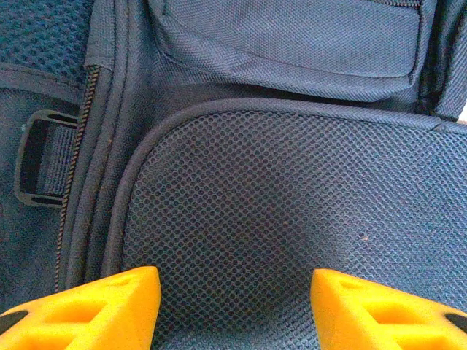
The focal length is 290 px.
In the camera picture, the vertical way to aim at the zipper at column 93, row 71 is up.
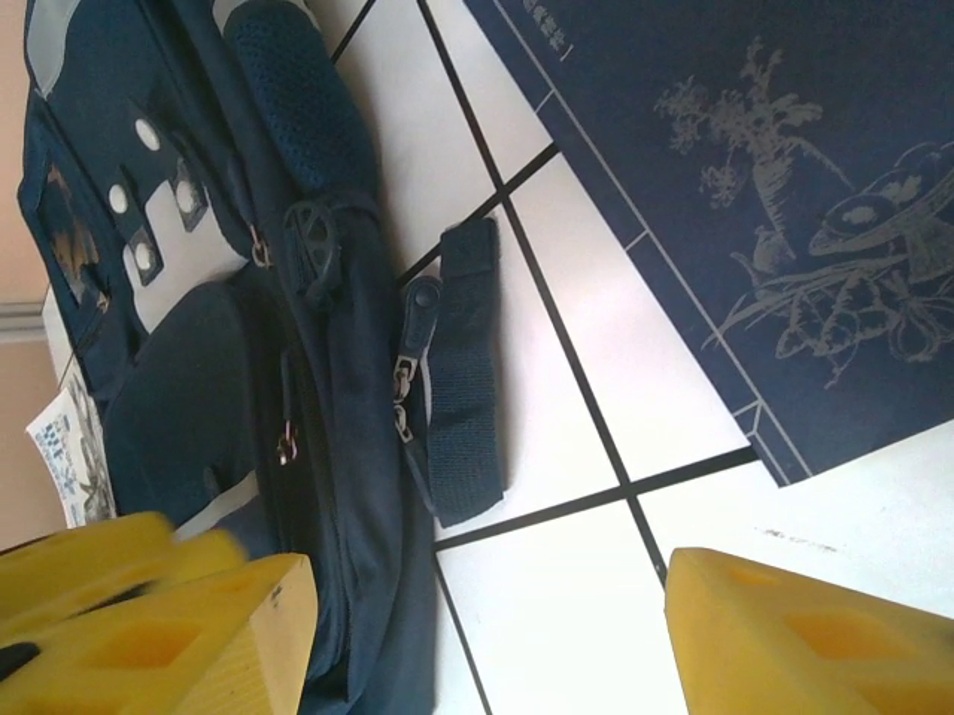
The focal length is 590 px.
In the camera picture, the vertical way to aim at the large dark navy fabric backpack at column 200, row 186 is up.
